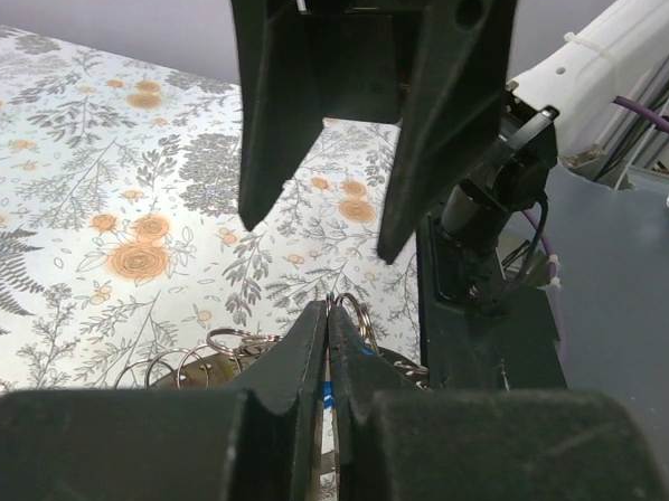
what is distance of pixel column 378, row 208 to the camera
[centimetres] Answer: 47.7
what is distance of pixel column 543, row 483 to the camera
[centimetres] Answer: 2.9
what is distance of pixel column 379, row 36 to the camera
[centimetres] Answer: 17.7
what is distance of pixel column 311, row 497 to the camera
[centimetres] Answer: 6.6
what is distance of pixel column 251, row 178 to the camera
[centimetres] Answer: 16.5
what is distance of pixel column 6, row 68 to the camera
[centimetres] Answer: 52.6
